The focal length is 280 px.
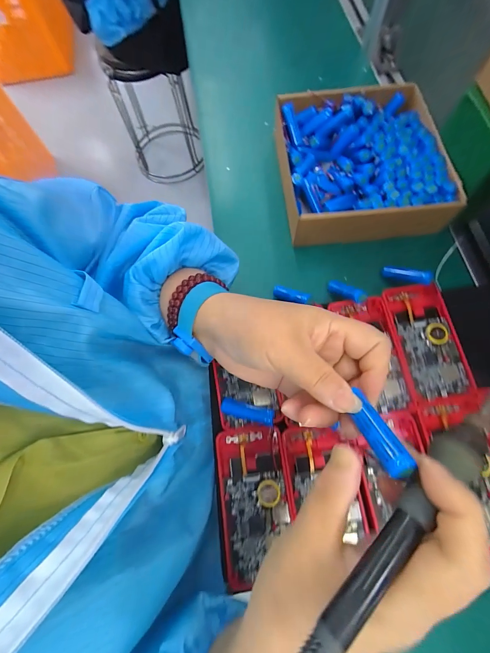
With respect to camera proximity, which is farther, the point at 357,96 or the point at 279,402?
the point at 357,96

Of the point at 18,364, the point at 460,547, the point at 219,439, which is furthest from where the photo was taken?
the point at 219,439

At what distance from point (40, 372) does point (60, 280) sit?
0.068 meters

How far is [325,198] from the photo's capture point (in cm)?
36.7

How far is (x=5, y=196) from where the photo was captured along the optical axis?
186 mm

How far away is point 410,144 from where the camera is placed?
0.351 meters

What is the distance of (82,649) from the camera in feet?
0.477

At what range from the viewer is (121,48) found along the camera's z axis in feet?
2.951

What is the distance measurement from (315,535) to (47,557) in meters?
0.127

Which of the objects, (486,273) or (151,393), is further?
(486,273)

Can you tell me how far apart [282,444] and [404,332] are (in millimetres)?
174

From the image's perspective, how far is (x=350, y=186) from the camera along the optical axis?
36.1cm

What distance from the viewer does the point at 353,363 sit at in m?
0.189

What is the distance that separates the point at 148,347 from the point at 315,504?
0.602ft

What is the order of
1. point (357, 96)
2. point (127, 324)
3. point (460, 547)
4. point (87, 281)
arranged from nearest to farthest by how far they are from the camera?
point (460, 547), point (87, 281), point (127, 324), point (357, 96)

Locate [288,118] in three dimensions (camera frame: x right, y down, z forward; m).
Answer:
(0.057, -0.275, 0.371)

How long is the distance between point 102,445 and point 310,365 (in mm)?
147

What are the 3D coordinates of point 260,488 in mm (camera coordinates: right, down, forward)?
(14, 148, 257)

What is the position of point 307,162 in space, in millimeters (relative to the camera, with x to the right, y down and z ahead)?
(80, -210, 360)

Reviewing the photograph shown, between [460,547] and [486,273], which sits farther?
[486,273]

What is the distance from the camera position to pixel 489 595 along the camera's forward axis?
0.817 feet

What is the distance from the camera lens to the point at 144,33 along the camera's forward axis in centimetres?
83.8
